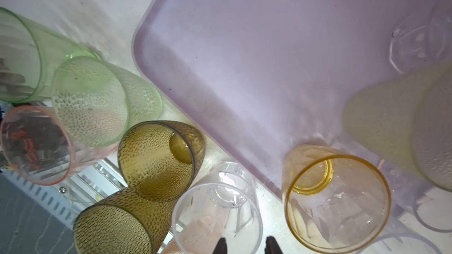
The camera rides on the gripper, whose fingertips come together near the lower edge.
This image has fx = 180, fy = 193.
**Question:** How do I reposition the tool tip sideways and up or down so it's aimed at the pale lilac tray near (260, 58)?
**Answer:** 0.9 inches to the right and 3.1 inches up

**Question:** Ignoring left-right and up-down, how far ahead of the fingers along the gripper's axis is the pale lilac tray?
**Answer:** Roughly 6.6 inches

